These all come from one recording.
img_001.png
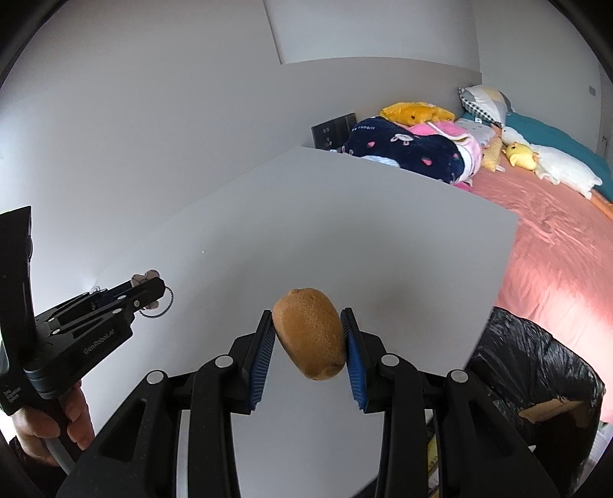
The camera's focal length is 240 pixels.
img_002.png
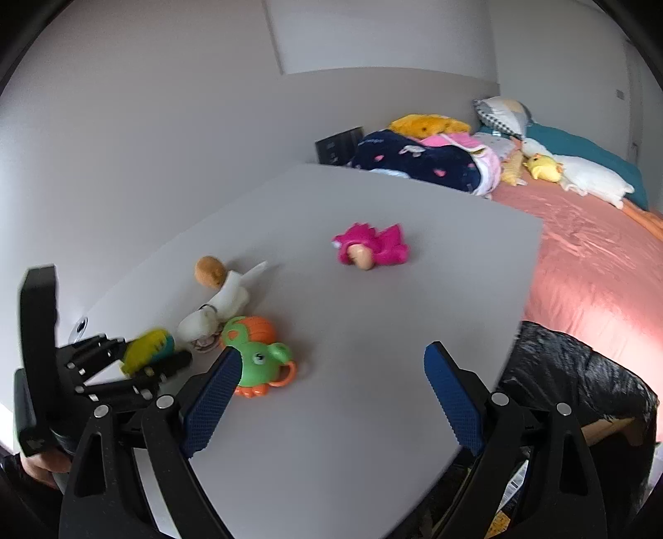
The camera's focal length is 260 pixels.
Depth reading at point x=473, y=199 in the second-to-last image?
Looks like 11.1 inches.

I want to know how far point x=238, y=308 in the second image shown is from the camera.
Point x=238, y=308 in the second image shown sits about 8.2 inches away.

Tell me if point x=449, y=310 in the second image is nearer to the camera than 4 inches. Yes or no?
no

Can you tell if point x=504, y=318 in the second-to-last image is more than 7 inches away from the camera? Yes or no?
yes

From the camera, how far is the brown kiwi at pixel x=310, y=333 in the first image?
Maybe 3.9 inches.

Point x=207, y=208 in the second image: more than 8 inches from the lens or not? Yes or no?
yes

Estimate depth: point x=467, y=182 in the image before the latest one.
That's 28.3 inches.

